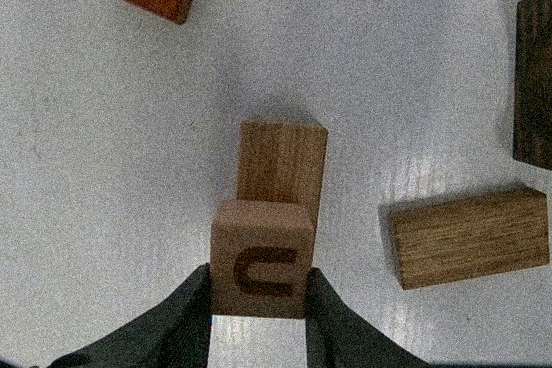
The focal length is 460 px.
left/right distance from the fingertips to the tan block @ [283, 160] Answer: right: 7 mm
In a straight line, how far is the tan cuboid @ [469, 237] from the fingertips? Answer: about 86 mm
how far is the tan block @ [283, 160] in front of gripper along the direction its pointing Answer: about 34 mm
